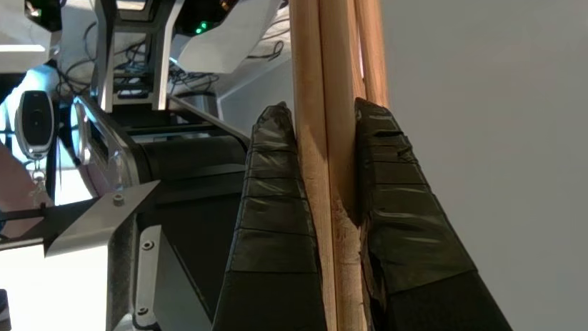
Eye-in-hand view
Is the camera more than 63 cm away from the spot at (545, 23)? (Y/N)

Y

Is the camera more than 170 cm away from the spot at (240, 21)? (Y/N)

N

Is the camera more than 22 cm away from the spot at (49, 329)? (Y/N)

Y

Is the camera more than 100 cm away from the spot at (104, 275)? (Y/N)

N

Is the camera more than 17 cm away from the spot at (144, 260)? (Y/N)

Y

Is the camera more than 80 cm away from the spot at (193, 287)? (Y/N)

N

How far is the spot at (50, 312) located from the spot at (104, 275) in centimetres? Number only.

5.6

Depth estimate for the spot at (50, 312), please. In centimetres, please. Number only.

39.9

